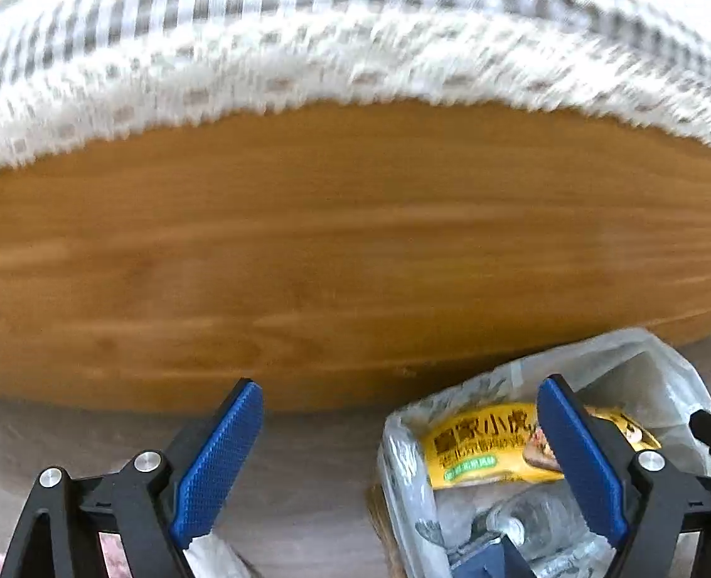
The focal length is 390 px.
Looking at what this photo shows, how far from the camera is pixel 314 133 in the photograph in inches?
5.38

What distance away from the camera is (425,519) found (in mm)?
224

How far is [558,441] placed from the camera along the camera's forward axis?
0.089m

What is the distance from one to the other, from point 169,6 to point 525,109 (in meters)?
0.143

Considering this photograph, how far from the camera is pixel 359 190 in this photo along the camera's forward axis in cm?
16.2

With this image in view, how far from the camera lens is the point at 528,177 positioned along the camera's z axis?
159 millimetres

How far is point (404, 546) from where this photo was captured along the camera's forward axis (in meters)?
0.219

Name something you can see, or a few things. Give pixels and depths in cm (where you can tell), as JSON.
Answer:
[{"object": "lace-edged checked bedspread", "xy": [379, 20]}, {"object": "grey wood floor", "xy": [310, 548], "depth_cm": 35.1}, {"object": "dark blue carton", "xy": [492, 573], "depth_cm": 22.5}]

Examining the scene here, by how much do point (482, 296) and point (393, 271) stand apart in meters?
0.068

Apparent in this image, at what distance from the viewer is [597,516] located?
60mm

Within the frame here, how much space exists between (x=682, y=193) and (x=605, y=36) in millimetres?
122

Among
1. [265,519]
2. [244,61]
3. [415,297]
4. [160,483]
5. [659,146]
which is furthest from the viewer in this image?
[265,519]

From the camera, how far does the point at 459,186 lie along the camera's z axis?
16.3 cm

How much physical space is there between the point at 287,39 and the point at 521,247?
6.32 inches

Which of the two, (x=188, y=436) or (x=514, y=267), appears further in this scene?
(x=514, y=267)

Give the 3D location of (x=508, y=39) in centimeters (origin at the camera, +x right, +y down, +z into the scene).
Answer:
(5.3, -9.0, 11.0)

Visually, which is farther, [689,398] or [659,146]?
[689,398]

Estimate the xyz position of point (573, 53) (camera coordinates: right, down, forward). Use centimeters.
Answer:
(8.1, -9.1, 11.1)
